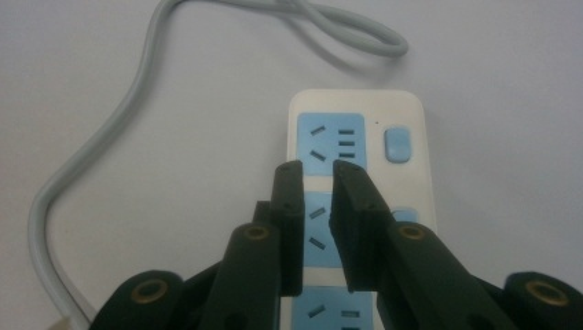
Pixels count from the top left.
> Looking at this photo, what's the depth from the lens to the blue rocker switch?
~14.7 cm
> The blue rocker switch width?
~1.2 cm
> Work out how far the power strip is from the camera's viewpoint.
~15.0 cm
